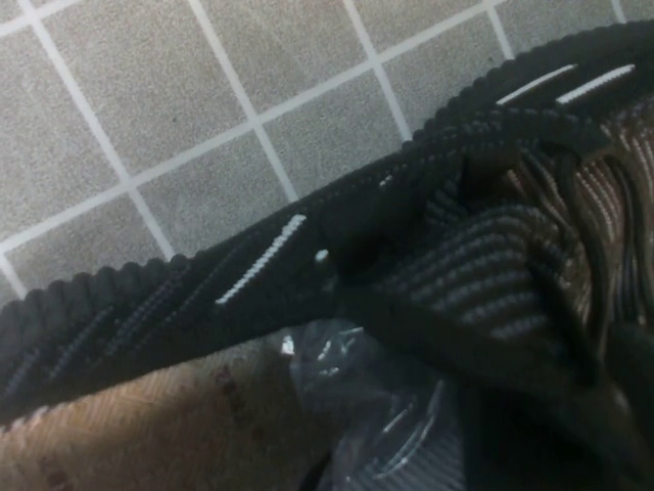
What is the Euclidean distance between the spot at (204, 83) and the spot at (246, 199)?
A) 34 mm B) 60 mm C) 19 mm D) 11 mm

A)

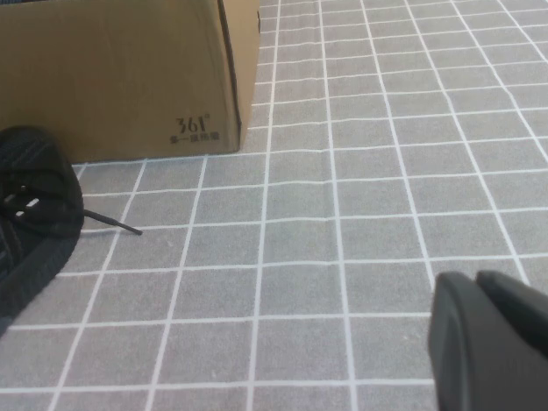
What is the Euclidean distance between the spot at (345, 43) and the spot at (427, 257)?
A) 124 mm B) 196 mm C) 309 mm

C)

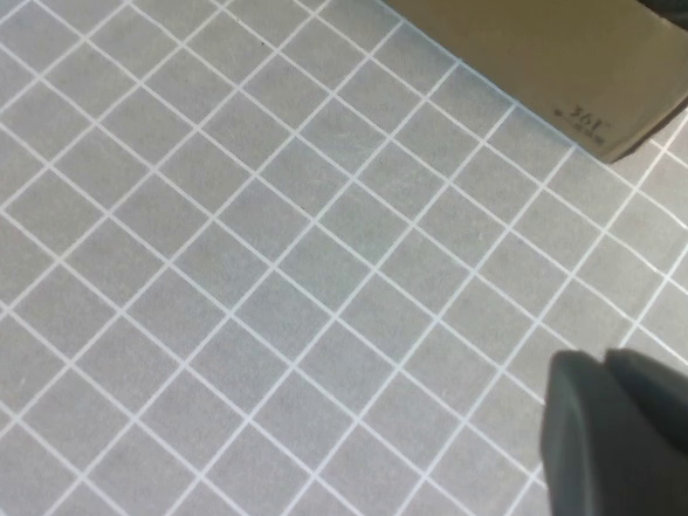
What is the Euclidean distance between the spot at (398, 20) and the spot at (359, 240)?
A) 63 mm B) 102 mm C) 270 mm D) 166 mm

D)

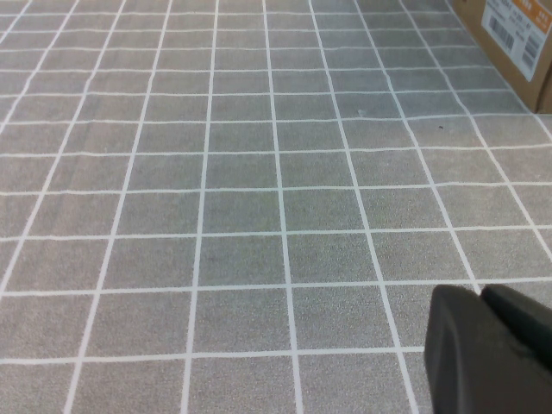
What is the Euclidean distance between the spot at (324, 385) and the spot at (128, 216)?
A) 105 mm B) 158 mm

B)

